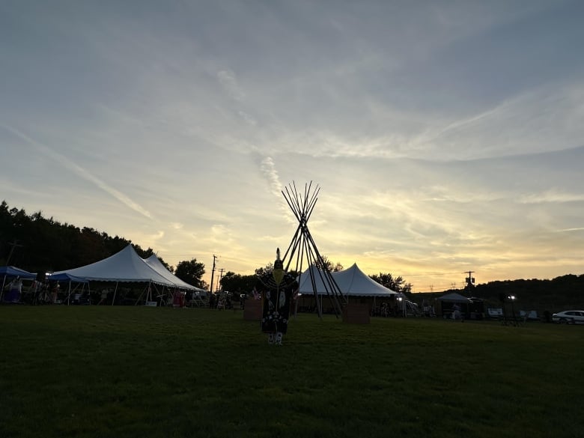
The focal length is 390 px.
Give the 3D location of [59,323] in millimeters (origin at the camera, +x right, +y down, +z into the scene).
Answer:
(-6954, 3136, 11531)

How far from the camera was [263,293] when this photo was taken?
10227 millimetres

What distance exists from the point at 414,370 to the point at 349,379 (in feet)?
4.83

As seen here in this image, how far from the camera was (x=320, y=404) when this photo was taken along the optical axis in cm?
446

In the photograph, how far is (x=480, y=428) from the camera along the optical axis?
3.92 meters

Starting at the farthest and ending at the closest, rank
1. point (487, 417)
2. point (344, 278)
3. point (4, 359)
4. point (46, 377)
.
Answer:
point (344, 278) > point (4, 359) > point (46, 377) > point (487, 417)

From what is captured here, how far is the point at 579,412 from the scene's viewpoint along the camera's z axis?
14.9 ft

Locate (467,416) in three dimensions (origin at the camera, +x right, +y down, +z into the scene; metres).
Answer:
(1.97, 2.22, 4.32)

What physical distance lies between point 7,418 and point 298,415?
2.86 metres

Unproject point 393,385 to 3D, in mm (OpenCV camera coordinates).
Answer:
(1451, 2377, 5512)

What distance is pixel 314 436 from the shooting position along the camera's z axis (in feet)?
11.8

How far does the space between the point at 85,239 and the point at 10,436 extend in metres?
63.6

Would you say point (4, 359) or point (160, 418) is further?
point (4, 359)

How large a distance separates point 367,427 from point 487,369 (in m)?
4.26

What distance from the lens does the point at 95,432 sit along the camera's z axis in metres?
3.52

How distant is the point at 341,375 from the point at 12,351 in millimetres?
5799

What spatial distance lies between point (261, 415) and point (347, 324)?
12.4 meters

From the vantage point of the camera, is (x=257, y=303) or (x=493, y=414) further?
(x=257, y=303)

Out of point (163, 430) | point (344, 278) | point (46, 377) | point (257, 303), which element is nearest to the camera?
point (163, 430)

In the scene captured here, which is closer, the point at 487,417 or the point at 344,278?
the point at 487,417

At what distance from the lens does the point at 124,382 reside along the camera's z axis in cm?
518

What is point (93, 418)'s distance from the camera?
385 cm

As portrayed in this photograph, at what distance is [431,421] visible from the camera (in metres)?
4.09
